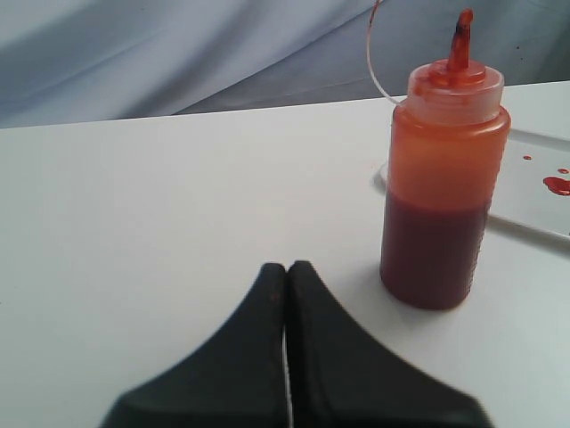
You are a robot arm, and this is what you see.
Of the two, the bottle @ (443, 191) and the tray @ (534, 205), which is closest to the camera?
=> bottle
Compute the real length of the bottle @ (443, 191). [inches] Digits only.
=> 7.6
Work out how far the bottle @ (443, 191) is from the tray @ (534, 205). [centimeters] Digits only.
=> 22.5
